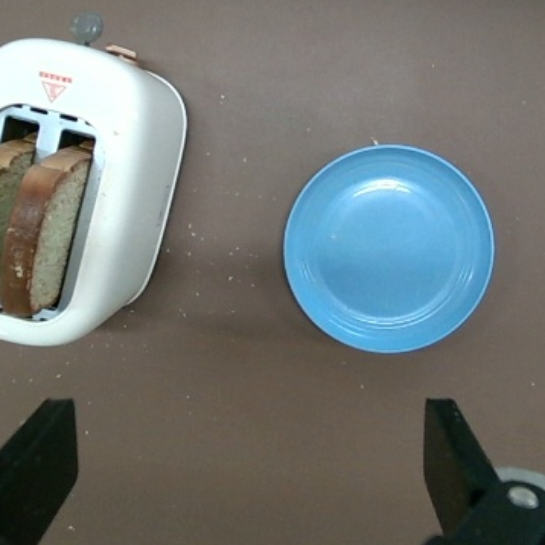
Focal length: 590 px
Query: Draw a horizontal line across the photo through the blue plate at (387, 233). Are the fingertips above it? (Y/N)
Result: N
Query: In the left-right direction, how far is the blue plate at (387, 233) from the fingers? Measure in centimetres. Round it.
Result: Right: 10cm
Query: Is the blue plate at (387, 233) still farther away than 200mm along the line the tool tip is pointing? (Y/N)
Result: Y
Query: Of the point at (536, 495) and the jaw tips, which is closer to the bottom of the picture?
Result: The point at (536, 495)
